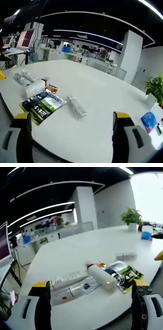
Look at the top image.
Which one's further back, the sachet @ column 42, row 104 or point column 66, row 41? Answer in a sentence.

That's point column 66, row 41.

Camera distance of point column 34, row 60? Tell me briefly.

Roughly 2.89 m.

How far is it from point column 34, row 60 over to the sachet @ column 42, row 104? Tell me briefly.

Straight line: 3.60 m.

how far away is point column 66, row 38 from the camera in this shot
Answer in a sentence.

It's 5.05 m away.

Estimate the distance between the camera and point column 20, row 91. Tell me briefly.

0.23 m.

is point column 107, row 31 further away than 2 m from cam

yep

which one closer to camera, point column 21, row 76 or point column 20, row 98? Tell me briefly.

point column 20, row 98

